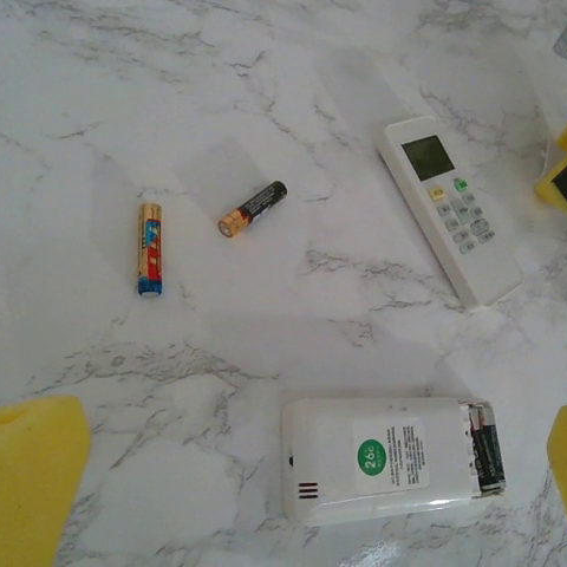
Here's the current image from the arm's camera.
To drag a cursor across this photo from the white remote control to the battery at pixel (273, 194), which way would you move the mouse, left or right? Left.
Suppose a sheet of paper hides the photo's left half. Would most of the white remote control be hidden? No.
